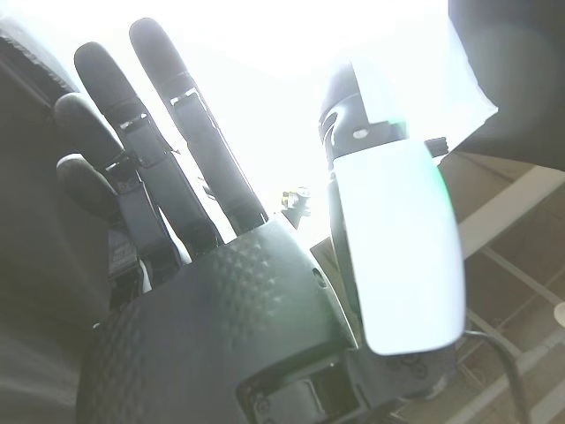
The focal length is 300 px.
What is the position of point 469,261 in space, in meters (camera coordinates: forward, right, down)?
(1.827, 1.111, 0.150)

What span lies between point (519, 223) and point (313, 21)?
1950mm

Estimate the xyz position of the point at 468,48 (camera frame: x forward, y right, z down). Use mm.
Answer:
(511, 314, -342)

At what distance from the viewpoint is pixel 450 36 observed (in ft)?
1.631

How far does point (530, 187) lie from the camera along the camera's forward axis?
69.77 inches

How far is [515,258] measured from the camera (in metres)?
1.716

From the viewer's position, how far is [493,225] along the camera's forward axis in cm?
177.8

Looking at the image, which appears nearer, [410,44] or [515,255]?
[410,44]

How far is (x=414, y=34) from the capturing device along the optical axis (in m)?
0.471

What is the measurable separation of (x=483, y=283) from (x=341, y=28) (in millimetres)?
1818

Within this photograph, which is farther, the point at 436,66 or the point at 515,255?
the point at 515,255

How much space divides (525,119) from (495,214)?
1367mm

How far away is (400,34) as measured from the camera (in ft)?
1.517

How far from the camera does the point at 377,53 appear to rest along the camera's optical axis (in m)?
0.471

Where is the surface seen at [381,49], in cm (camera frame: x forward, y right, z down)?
(46.9, 14.4, -30.9)

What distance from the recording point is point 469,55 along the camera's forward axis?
1.711 feet

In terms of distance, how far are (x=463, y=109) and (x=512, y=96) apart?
0.099m

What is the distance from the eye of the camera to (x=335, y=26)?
41.4 centimetres

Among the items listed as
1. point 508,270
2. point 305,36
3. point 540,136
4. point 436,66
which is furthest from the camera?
point 508,270

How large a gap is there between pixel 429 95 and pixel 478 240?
1529 mm

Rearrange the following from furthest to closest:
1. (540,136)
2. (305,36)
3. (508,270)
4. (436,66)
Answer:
(508,270)
(540,136)
(436,66)
(305,36)

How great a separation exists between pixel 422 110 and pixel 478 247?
152.6cm
